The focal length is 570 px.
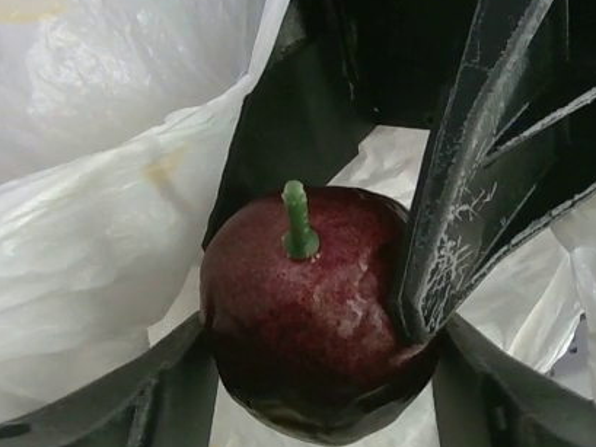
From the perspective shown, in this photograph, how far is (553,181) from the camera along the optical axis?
13.0cm

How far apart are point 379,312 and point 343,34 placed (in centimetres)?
9.4

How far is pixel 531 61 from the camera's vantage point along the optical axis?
0.376 ft

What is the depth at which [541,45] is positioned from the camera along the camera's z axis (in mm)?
118

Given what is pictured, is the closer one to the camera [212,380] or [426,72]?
[212,380]

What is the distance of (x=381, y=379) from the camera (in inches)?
4.12

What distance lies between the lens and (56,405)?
3.40 inches

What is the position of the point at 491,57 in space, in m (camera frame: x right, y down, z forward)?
(0.035, -0.030, 0.101)

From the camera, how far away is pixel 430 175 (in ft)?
0.334

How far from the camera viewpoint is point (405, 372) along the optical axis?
0.108 meters

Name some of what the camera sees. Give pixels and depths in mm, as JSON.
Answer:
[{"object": "red fruit", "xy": [309, 321], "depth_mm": 101}]

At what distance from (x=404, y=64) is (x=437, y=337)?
0.284ft

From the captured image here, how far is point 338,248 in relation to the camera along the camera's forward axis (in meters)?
0.104

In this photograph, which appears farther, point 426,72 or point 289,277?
point 426,72

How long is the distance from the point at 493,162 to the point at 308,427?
0.209ft

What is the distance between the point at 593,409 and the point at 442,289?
3.3cm

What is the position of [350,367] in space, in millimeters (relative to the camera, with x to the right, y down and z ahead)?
(10, 26, 102)

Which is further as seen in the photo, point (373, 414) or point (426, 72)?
point (426, 72)
